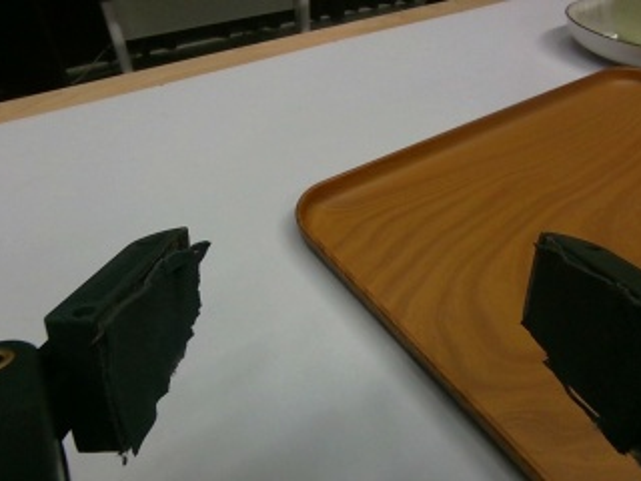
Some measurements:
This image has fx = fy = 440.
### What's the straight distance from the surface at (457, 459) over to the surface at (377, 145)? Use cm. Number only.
22.4

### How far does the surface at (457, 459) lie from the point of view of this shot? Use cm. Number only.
16.6

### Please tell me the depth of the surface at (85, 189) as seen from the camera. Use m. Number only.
0.294

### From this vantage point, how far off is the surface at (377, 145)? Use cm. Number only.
32.7

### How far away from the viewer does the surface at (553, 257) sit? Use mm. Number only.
88

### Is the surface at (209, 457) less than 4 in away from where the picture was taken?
No

